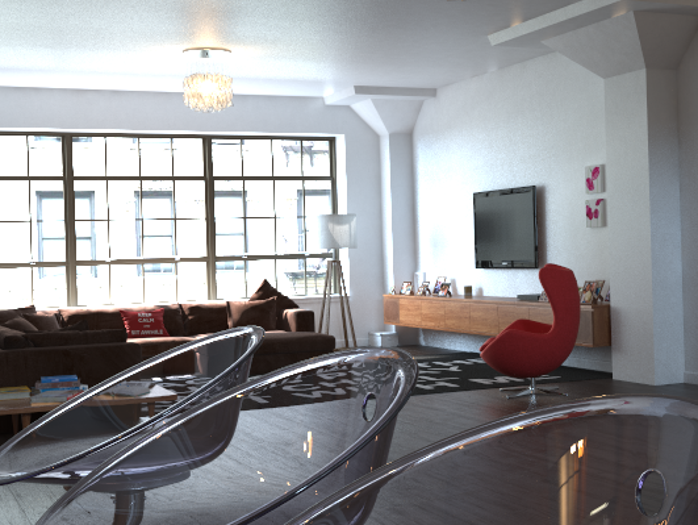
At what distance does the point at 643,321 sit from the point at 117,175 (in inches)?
263

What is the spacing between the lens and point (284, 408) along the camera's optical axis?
1.68 meters

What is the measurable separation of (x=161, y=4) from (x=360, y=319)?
6212 mm

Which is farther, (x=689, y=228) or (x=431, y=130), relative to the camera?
(x=431, y=130)

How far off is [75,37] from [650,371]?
5.47m

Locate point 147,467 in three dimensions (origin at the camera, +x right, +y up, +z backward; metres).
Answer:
(-0.28, -0.28, -1.66)

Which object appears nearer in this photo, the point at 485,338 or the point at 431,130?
the point at 485,338

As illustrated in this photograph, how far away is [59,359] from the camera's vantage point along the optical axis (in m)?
8.19

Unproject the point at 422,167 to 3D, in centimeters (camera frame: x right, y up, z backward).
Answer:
(88, 112, -1382)

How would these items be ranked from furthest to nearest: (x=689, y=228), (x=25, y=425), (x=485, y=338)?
(x=485, y=338) → (x=689, y=228) → (x=25, y=425)

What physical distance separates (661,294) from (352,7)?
332cm

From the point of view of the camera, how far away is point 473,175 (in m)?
12.6

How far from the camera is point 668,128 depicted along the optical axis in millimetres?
9202

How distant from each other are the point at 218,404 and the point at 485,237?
1066 cm

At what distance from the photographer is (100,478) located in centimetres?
162

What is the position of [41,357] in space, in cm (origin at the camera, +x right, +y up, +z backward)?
(-206, -64, -815)

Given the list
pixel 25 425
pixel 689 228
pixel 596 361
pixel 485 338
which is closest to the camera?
pixel 25 425

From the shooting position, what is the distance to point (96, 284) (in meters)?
13.4

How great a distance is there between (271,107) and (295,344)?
356 cm

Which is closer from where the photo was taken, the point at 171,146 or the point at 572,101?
the point at 572,101

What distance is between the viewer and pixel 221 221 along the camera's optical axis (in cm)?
1390

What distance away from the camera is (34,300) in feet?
43.2

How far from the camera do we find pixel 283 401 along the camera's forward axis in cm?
168
